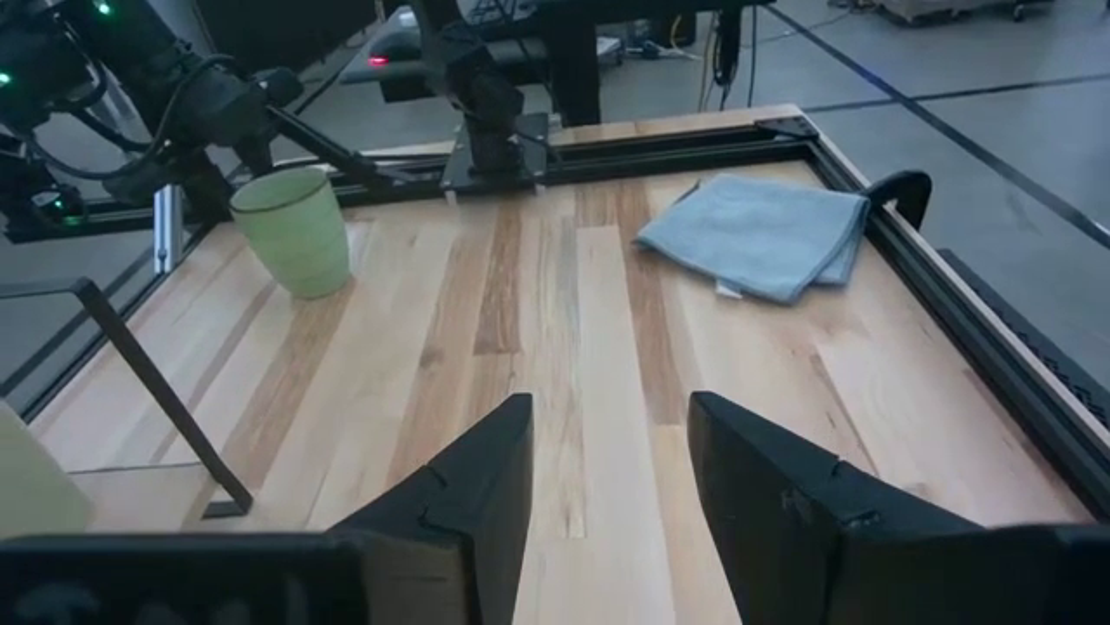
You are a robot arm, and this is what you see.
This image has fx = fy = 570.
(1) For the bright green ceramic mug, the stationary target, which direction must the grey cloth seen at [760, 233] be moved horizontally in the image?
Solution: left
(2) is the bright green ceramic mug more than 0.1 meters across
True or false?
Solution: false
